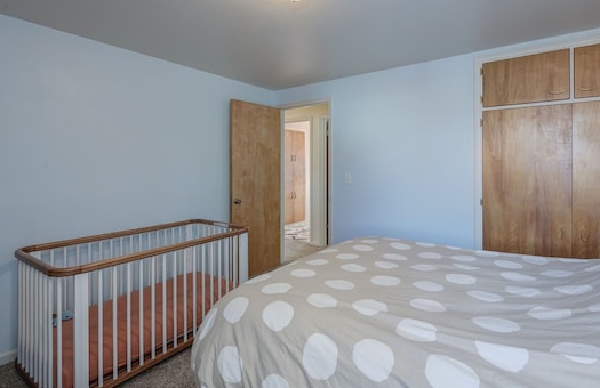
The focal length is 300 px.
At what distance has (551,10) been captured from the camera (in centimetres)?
192

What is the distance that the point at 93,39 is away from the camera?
93.9 inches

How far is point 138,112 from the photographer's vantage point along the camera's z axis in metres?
2.71

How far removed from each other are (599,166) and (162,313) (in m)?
3.37

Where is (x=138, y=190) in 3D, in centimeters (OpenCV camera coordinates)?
(-145, -4, 275)

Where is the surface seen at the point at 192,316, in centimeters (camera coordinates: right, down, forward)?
(-82, 94, 238)

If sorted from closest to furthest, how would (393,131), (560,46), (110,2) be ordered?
1. (110,2)
2. (560,46)
3. (393,131)

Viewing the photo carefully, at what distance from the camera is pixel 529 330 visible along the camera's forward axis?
1.03 meters

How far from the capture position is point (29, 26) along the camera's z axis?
2107 millimetres

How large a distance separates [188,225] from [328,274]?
192cm

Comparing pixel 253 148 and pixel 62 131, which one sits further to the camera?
pixel 253 148

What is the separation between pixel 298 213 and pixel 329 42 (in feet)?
16.8

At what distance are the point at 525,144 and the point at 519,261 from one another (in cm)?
118

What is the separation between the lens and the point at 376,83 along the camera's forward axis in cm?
319

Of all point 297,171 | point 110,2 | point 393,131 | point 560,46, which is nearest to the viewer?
point 110,2

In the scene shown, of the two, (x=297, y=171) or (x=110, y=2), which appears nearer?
(x=110, y=2)

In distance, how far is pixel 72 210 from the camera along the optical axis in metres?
2.37

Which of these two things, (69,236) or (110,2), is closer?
(110,2)

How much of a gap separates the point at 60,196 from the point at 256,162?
190 centimetres

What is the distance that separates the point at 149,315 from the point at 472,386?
6.76ft

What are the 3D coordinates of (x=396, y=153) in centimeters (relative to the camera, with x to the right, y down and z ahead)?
(100, -43, 311)

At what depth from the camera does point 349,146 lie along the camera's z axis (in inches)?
135

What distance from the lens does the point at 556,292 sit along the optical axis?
4.35 feet
